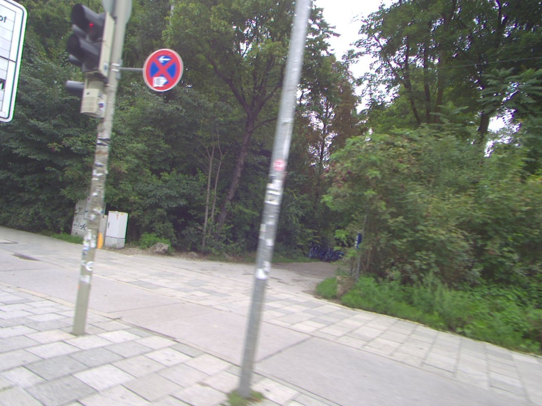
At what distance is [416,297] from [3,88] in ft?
30.8

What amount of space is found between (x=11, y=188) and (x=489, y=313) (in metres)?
16.2

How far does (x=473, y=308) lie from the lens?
719 centimetres

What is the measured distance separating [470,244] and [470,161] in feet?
12.1

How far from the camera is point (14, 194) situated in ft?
46.3

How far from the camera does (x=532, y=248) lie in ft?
29.5

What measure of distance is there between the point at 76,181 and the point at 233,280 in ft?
25.6

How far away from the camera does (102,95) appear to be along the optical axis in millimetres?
3695

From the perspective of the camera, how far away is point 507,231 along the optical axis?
8.40 metres

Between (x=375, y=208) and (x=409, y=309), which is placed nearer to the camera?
(x=409, y=309)

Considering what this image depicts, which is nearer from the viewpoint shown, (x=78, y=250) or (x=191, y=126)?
(x=78, y=250)

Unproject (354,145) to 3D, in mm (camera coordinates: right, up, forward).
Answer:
(1990, 1327, 8986)

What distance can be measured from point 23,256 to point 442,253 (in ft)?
30.8

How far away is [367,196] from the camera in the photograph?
892 centimetres

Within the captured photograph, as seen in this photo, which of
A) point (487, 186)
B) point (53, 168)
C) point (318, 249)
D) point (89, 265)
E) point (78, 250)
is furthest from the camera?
point (318, 249)

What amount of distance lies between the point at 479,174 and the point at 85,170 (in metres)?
12.3

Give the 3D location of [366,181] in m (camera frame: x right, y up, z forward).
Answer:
(2.31, 0.48, 9.03)

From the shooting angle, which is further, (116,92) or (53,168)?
(53,168)

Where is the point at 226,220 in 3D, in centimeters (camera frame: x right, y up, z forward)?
(-207, -80, 1708)

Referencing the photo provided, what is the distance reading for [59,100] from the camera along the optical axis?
12.3 m

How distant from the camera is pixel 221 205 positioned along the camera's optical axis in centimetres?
1912

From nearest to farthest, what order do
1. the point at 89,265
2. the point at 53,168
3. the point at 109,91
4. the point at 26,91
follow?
1. the point at 109,91
2. the point at 89,265
3. the point at 53,168
4. the point at 26,91

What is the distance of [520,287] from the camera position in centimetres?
808
